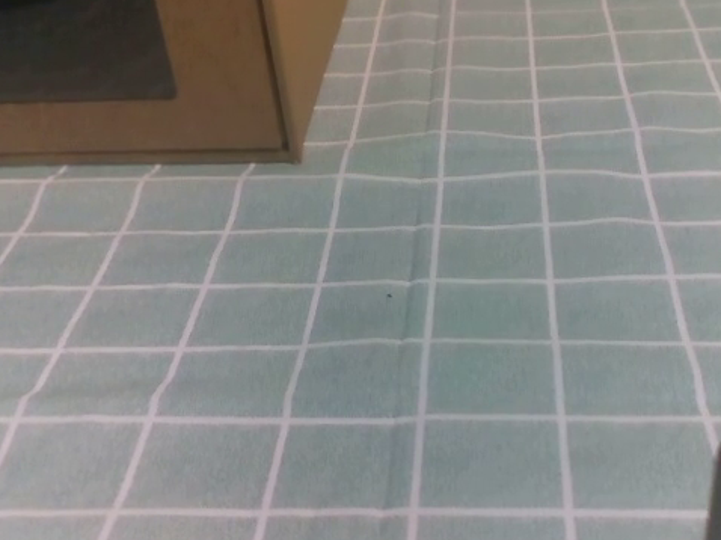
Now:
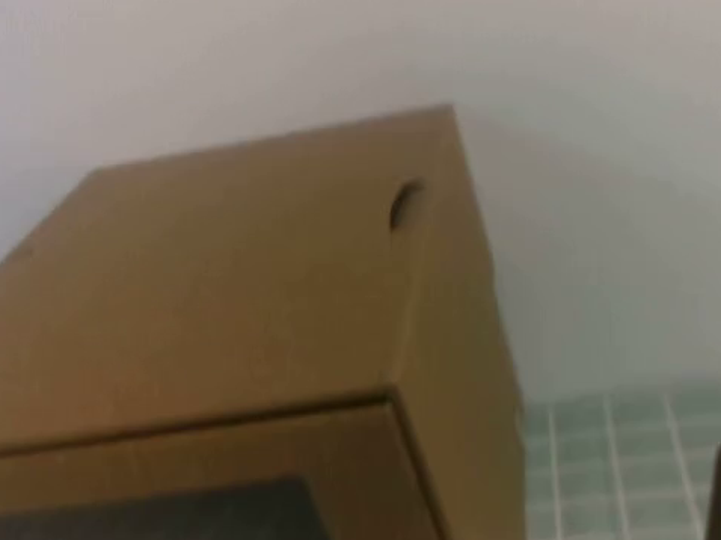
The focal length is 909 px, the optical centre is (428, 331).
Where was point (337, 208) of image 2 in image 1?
out of view
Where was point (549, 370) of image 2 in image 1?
out of view
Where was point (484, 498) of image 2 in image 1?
out of view
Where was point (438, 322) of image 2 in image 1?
out of view
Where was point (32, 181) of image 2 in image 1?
out of view
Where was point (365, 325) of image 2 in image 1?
out of view
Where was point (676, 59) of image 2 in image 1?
out of view
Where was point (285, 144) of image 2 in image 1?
out of view
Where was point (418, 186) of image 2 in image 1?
out of view
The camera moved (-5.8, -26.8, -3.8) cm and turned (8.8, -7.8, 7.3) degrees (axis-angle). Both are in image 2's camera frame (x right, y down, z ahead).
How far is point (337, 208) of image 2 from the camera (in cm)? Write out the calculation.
In image 1: out of view, so can't triangulate
Depth ≈ 52.8 cm
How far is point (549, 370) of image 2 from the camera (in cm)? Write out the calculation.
In image 1: out of view, so can't triangulate
Depth ≈ 77.5 cm
